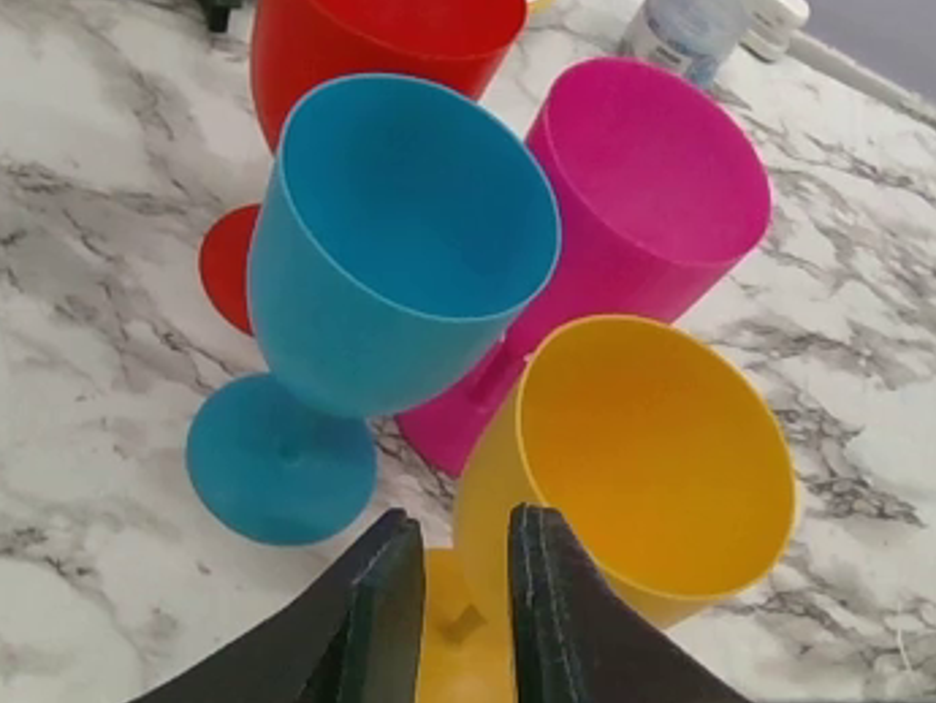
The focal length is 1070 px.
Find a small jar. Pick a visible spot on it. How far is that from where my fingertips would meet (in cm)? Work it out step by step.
Where the fingertips would meet: at (465, 529), depth ≈ 14.9 cm
Small jar: at (690, 17), depth ≈ 59.1 cm
Forward = object depth - fingertip depth = 59.1 - 14.9 = 44.2 cm
Right of the fingertips ≈ 10.4 cm
Down from the fingertips ≈ -23.0 cm
Distance = sqrt(forward^2 + right^2 + down^2) = sqrt(44.2^2 + 10.4^2 + (-23.0)^2) = 50.9 cm
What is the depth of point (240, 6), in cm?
49.3
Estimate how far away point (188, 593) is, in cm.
37.8
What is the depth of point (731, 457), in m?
0.308
